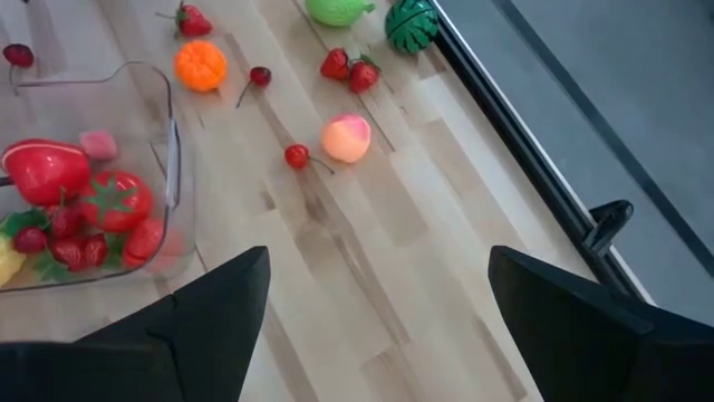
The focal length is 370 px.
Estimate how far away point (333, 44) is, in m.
0.447
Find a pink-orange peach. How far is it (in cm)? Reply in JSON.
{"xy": [346, 132], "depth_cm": 36.0}
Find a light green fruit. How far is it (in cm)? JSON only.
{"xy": [333, 16], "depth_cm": 42.6}
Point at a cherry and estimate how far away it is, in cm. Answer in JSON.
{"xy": [261, 76], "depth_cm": 39.9}
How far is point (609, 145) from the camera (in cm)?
159.4
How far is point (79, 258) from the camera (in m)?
0.310
